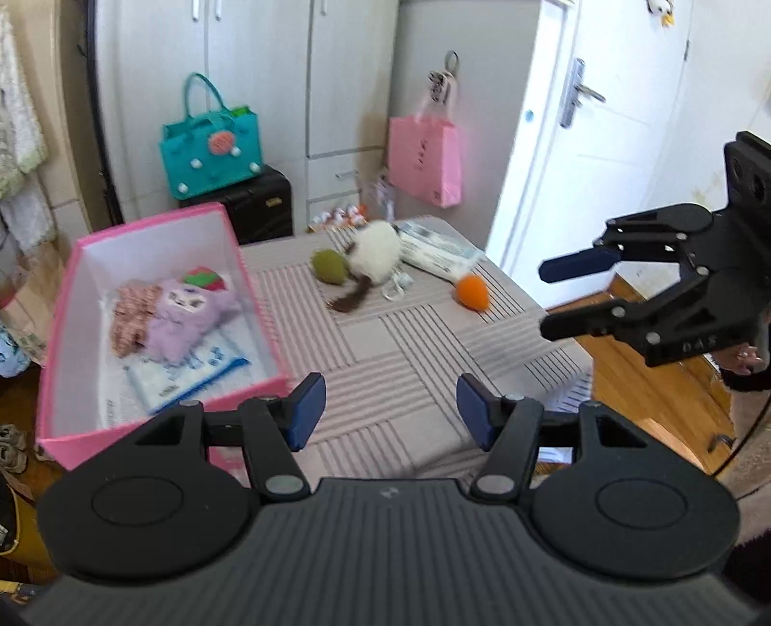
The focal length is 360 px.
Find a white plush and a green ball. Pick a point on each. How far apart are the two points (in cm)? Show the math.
White plush: at (376, 255), depth: about 46.3 cm
Green ball: at (330, 266), depth: about 46.9 cm
Gap across the image: about 6.2 cm
Depth gap = 46.9 - 46.3 = 0.6 cm
Distance = sqrt(gap across the image^2 + depth gap^2) = sqrt(6.2^2 + 0.6^2) = 6.2 cm
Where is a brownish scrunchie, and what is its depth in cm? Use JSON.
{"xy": [130, 313], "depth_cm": 35.0}
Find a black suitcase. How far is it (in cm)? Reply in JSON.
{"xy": [260, 202], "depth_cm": 102.0}
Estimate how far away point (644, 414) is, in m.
1.09
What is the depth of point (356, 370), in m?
0.38
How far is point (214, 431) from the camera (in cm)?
8.2
